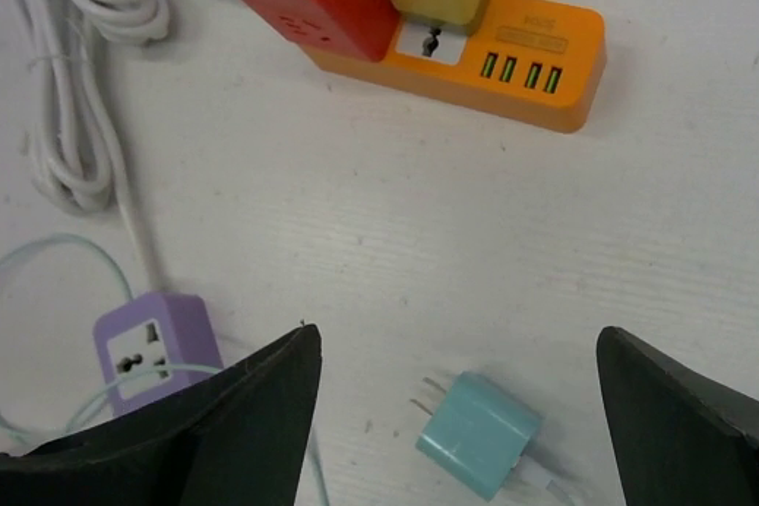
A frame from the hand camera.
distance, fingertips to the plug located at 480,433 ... 12 cm
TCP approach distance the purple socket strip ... 8 cm
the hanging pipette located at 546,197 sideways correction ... Not in the image
